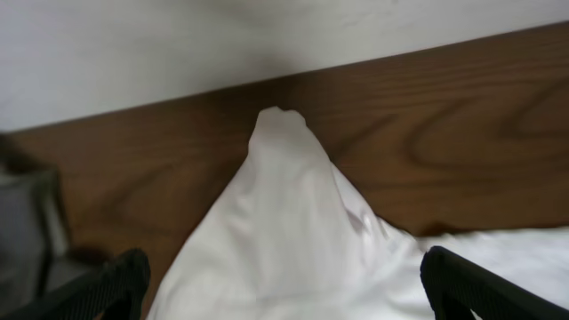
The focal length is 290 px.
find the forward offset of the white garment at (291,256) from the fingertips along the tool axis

12 cm

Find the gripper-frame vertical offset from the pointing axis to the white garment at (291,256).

down by 12 cm

